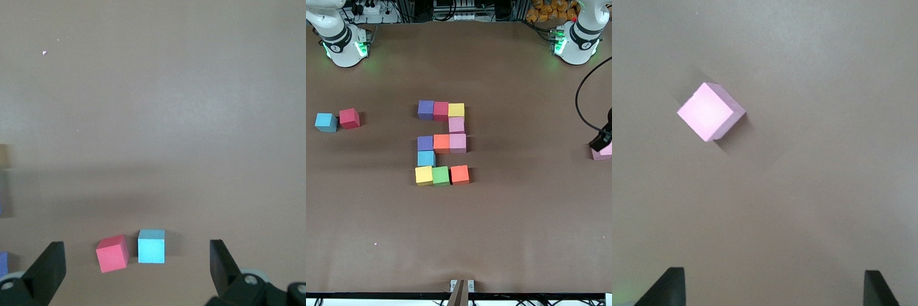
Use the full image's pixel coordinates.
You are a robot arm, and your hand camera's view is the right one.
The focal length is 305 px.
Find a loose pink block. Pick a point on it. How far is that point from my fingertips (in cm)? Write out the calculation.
Where the fingertips would meet: at (775, 286), depth ≈ 16.4 cm
Loose pink block: at (711, 111), depth ≈ 43.0 cm
Ahead = object depth - fingertip depth = 43.0 - 16.4 = 26.6 cm
Right of the fingertips ≈ -10.7 cm
Down from the fingertips ≈ -14.6 cm
Total distance = √(ahead² + right² + down²) = √(26.6² + (-10.7)² + (-14.6)²) = 32.2 cm
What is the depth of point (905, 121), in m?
0.456
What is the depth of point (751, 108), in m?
0.481
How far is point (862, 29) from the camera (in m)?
0.439
